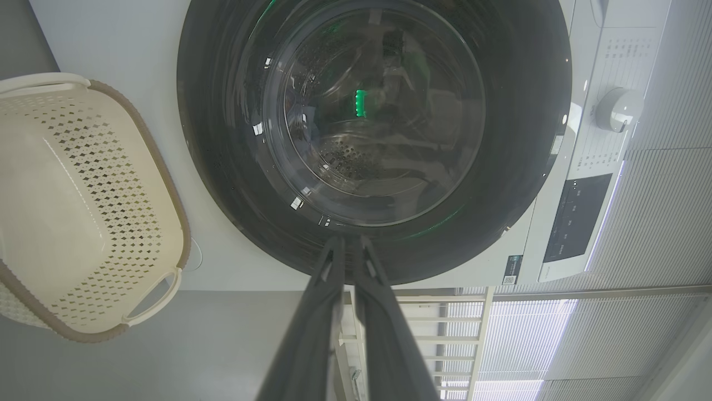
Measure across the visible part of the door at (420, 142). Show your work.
Actual size ~ 51.2 cm
Opposite edges: (186, 142), (554, 142)
Size in the image = 554 - 186 = 368 px
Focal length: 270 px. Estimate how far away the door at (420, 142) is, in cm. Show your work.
Depth = focal length * actual size / size in the image = 270 * 51.2 / 368 = 37.6 cm
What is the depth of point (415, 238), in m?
0.433
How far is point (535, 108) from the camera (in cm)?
33.6
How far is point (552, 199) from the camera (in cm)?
44.1
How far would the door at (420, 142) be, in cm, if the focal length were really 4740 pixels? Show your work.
Depth = focal length * actual size / size in the image = 4740 * 51.2 / 368 = 659.5 cm
